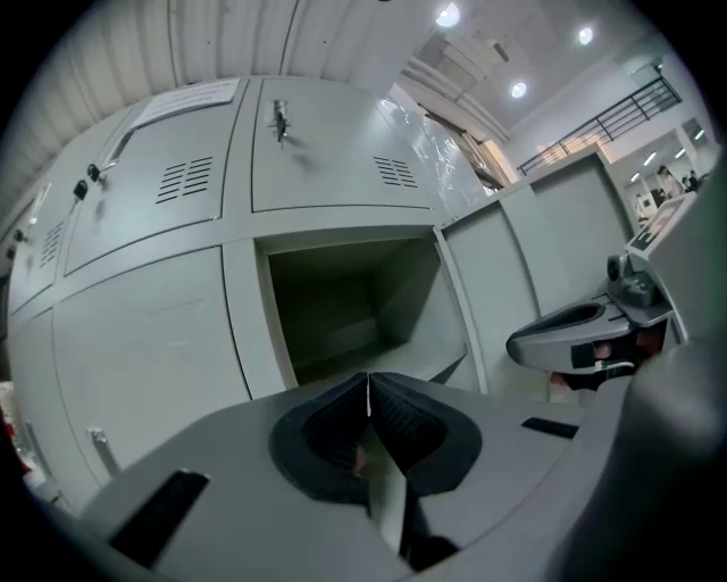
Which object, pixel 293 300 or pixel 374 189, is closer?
pixel 374 189

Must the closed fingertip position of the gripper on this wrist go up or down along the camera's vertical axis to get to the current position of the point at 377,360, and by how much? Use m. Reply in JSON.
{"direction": "down", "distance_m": 0.106}

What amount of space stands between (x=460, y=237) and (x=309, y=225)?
0.685ft

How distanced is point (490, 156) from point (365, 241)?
636.5 centimetres

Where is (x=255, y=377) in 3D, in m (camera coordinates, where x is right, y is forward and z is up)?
(-0.090, 0.116, -0.071)

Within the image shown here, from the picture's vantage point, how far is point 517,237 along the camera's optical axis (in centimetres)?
16.1

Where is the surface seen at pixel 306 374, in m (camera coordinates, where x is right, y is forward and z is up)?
(-0.157, 0.414, -0.221)

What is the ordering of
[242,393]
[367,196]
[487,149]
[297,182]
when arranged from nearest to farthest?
[242,393] → [297,182] → [367,196] → [487,149]

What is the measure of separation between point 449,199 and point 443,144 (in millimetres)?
331

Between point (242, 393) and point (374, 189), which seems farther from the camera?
point (374, 189)

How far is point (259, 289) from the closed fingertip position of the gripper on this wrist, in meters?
0.116

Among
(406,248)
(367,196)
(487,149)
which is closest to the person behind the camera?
(367,196)

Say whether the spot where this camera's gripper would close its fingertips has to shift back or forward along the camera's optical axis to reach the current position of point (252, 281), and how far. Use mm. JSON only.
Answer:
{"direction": "forward", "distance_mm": 22}

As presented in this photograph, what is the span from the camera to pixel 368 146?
0.231 metres

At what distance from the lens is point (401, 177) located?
9.42 inches

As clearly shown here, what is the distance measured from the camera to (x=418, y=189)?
249 mm

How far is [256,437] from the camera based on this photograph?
0.040 metres

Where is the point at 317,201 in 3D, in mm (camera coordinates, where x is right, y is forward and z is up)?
(-53, 173, 99)

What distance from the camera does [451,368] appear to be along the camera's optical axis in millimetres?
330

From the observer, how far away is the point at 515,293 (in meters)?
0.180

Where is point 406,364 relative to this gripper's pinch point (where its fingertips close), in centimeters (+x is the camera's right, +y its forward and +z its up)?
(6.8, 19.3, -8.5)

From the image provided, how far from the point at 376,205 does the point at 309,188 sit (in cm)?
8.4

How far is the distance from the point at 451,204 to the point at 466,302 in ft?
0.943

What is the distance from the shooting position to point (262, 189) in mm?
151

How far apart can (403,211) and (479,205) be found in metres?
0.103

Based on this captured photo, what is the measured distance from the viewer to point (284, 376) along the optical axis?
12.9 cm

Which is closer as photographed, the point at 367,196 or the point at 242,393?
the point at 242,393
